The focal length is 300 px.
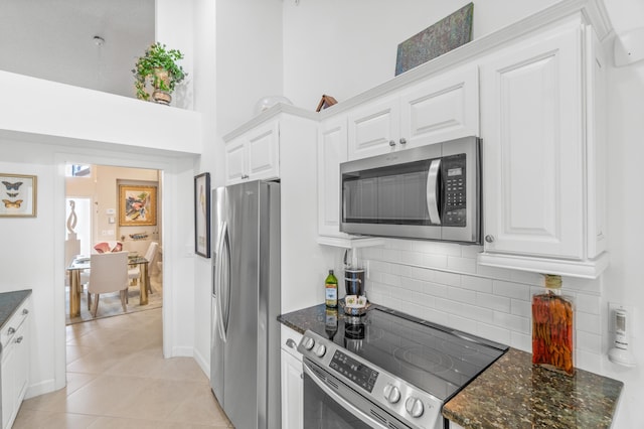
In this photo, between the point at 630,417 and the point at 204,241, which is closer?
the point at 630,417

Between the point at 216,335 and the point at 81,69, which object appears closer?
the point at 216,335

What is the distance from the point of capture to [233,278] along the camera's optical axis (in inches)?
85.0

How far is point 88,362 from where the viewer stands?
10.6 feet

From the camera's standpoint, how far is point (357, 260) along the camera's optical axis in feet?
7.33

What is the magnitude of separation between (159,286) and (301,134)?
5.69 m

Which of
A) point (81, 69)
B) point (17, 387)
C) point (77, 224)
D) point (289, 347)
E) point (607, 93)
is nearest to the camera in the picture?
point (607, 93)

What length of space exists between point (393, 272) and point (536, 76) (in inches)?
51.9

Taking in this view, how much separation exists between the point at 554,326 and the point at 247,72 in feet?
10.1

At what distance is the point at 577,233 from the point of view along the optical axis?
1.02 meters

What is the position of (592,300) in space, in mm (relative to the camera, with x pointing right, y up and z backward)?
(1106, -352, -1239)

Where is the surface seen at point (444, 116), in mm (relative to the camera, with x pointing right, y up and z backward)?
(556, 446, -1376)

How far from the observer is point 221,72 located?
9.33 ft

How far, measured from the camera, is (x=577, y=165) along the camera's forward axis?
3.35 ft

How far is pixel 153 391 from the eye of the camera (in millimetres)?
2719

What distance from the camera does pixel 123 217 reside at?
6684mm

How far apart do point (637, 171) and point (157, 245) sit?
6.69 metres

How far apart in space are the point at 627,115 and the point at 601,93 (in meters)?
0.17

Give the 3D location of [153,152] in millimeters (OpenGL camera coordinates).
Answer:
(-1743, 640, -3131)

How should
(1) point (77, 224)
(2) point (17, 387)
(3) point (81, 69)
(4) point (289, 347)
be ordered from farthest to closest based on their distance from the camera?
1. (1) point (77, 224)
2. (3) point (81, 69)
3. (2) point (17, 387)
4. (4) point (289, 347)

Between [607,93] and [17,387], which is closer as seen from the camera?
[607,93]

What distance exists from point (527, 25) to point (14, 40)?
231 inches

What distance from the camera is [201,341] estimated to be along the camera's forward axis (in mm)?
3150
